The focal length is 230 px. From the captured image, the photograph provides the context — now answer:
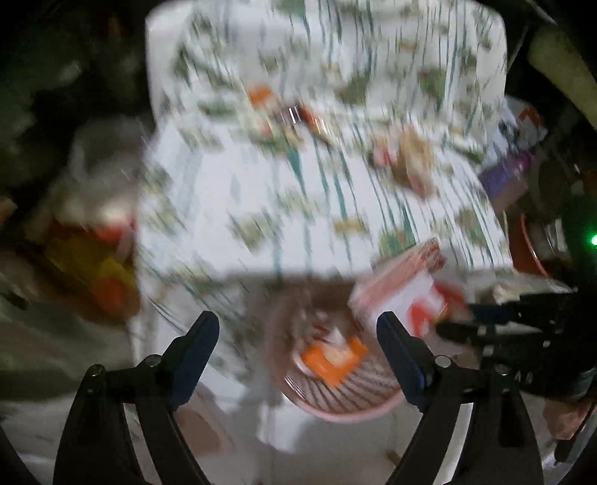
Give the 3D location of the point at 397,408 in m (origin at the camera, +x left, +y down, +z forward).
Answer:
(-0.253, 0.400, 0.443)

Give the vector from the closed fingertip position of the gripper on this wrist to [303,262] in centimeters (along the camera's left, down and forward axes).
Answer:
(-0.6, -2.3, 9.3)

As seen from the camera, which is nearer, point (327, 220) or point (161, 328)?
point (327, 220)

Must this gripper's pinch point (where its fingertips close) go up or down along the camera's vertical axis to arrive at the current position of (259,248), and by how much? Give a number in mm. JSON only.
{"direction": "up", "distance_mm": 38}

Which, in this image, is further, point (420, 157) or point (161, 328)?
point (161, 328)

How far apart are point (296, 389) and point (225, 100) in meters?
0.46

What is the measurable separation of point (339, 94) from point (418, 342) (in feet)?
1.36

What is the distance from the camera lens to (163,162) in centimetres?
25.6

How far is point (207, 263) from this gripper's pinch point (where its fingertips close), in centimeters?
12.3

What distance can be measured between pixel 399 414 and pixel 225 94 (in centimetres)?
79.5

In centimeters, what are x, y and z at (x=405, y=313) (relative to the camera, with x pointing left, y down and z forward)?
(-9.1, 5.3, 17.4)

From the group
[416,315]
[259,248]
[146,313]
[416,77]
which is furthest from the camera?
[146,313]

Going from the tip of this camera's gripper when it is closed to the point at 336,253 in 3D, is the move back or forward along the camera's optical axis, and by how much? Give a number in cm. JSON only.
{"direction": "forward", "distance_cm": 10.1}

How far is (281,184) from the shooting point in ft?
0.87

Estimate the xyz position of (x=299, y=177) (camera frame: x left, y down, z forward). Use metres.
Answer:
(-0.002, -0.090, 0.272)

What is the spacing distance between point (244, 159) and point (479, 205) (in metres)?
0.39

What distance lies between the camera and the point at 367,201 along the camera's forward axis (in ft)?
0.88

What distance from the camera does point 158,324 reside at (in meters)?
0.48

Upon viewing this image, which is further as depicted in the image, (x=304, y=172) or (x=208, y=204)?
(x=304, y=172)

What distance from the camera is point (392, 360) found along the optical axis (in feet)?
0.29

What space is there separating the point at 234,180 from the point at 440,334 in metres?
0.27

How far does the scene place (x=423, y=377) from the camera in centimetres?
6.3

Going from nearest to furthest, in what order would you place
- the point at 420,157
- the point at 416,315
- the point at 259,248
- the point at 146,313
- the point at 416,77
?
the point at 416,315, the point at 259,248, the point at 420,157, the point at 416,77, the point at 146,313

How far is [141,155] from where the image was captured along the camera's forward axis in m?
0.35

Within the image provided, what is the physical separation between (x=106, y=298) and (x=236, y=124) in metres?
0.42

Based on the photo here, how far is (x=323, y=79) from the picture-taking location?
0.32 m

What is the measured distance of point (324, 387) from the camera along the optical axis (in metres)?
0.32
